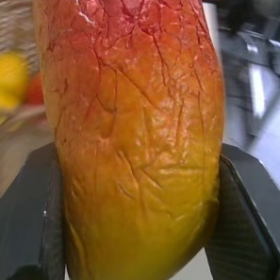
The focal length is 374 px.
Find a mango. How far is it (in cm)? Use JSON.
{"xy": [128, 95], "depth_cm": 6.9}
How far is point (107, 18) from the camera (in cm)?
7.5
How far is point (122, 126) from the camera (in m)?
0.068
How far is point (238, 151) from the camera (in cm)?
7.7
